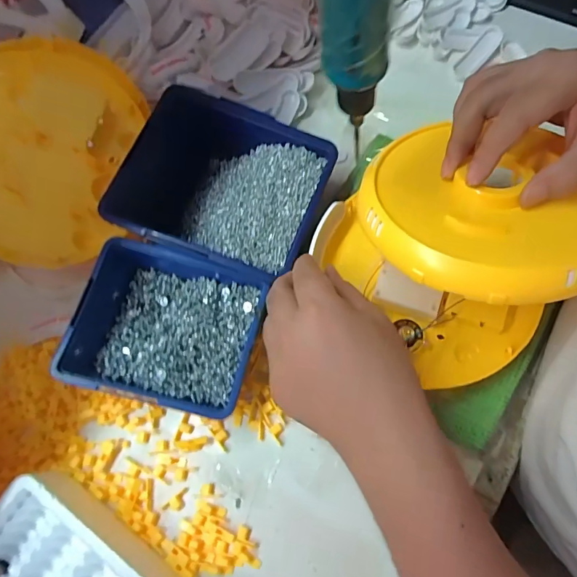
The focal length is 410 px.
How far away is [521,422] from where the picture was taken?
31.9 cm

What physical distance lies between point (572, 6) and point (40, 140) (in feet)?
1.900

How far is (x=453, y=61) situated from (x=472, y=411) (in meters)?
0.381

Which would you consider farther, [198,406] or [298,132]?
[298,132]

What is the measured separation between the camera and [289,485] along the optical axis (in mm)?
333

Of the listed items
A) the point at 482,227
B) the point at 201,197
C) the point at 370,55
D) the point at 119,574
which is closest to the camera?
the point at 370,55

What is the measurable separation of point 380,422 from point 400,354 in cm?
4.4

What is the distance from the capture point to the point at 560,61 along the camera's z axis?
9.29 inches

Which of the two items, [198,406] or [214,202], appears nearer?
[198,406]

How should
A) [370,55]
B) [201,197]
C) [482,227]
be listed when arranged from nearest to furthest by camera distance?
[370,55] < [482,227] < [201,197]

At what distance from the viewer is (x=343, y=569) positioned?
0.305m

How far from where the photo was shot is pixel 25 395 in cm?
39.1

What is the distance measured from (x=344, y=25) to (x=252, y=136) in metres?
0.229

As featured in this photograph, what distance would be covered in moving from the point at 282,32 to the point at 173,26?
15.2 centimetres

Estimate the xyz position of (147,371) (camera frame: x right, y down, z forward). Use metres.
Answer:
(-0.110, 0.067, 0.342)

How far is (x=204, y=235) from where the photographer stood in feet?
1.284

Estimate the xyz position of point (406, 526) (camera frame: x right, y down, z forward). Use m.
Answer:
(0.068, 0.136, 0.225)

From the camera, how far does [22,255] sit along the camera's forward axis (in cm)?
40.1

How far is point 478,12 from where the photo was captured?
45.6 cm

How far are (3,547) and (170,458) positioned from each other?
135 mm

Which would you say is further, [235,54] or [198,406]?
[235,54]

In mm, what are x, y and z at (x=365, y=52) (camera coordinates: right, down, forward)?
(37, -110, 192)

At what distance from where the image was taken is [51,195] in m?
0.411
